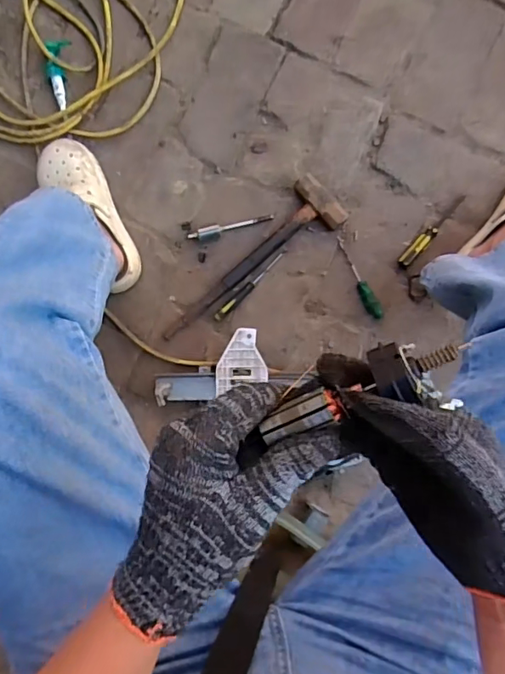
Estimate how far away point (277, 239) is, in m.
0.828
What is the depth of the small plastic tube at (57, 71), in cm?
86.7
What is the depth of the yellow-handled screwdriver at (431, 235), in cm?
85.5
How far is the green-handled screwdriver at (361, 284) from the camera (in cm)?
85.9
